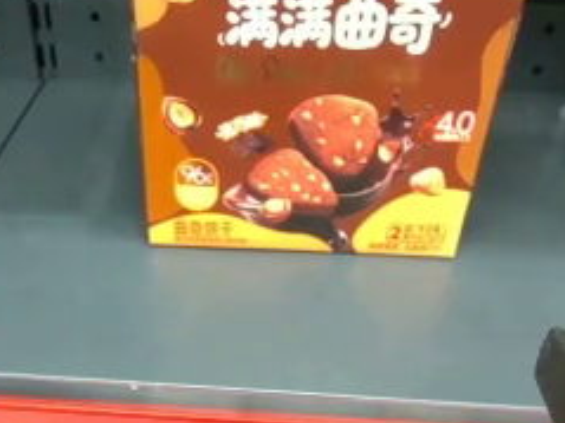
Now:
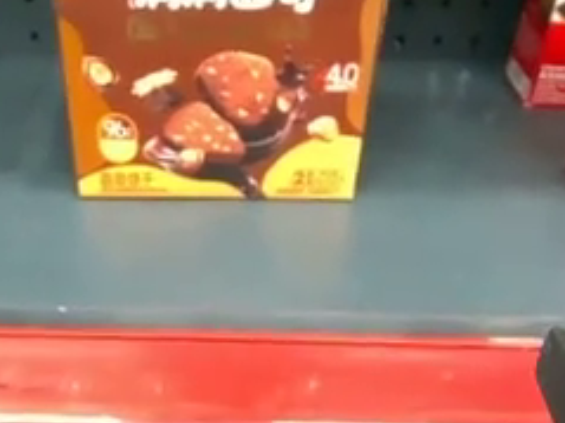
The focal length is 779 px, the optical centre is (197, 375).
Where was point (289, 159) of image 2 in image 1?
[386, 212]
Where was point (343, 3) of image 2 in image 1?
[463, 44]
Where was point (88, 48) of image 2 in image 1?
[169, 88]
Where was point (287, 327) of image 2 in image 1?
[385, 413]
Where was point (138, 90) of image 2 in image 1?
[223, 134]
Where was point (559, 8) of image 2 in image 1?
out of view
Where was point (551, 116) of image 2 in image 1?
out of view
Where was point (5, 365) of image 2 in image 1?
out of view
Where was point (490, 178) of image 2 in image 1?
out of view
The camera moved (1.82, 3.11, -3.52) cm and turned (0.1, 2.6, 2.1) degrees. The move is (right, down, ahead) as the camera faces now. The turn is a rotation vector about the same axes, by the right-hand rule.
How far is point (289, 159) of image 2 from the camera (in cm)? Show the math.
In image 1: (386, 212)
Lens distortion: small
Without the rotation = (386, 212) rotated by (-0.1, -2.6, -2.1) degrees = (343, 209)
Shift in x = 343 − 289 = 54 px
Pixels from centre = 343 − 197 = 146 px
Depth = (focal length × move right − pixels from centre × move ahead) ÷ shift = (779 × 1.82 − 146 × (-3.52)) ÷ 54 = (1417.78 − (-513.92)) ÷ 54 = 1931.7 ÷ 54 = 35.8 cm
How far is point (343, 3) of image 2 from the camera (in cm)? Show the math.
In image 1: (463, 44)
Lens distortion: small
Without the rotation = (463, 44) rotated by (-0.1, -2.6, -2.1) degrees = (412, 41)
Shift in x = 412 − 343 = 69 px
Pixels from centre = 412 − 197 = 215 px
Depth = (focal length × move right − pixels from centre × move ahead) ÷ shift = (779 × 1.82 − 215 × (-3.52)) ÷ 69 = (1417.78 − (-756.8)) ÷ 69 = 2174.58 ÷ 69 = 31.5 cm
